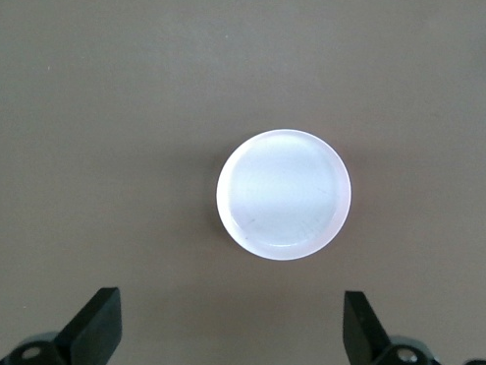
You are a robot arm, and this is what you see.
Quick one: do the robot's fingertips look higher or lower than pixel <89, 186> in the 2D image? lower
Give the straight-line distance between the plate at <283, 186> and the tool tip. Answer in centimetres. 37.2 cm
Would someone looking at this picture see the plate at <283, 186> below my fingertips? no
